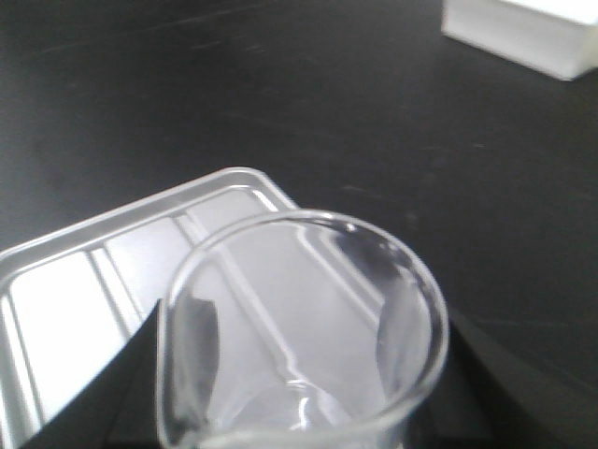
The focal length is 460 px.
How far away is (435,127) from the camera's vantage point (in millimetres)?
330

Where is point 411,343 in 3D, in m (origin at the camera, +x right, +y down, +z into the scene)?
(0.023, 0.028, 0.097)

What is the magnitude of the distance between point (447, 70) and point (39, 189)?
1.072 feet

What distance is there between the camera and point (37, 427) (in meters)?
0.162

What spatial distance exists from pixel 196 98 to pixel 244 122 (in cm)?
5.0

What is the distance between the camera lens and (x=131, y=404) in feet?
0.243

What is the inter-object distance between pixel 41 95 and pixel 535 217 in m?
0.344

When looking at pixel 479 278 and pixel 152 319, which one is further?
pixel 479 278

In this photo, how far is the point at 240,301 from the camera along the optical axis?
18.5 centimetres

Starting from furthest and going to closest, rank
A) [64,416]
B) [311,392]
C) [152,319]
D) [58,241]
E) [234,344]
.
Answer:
[58,241]
[234,344]
[311,392]
[152,319]
[64,416]

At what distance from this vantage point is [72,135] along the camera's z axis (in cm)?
30.6

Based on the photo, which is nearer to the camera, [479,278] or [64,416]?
[64,416]

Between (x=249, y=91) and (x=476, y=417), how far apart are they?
0.320m

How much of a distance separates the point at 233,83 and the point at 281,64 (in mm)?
56

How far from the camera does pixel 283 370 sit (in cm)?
14.4

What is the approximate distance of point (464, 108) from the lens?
0.353m

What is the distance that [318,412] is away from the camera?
0.130m

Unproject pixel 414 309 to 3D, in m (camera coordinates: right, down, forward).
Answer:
(0.025, 0.022, 0.101)

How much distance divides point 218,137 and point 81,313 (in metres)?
0.151

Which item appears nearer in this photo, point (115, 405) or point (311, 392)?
point (115, 405)

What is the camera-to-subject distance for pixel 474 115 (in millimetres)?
345

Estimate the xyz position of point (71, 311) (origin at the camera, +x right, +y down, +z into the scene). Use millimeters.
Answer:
(-96, 43, 198)

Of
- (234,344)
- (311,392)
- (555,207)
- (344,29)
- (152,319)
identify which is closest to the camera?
(152,319)
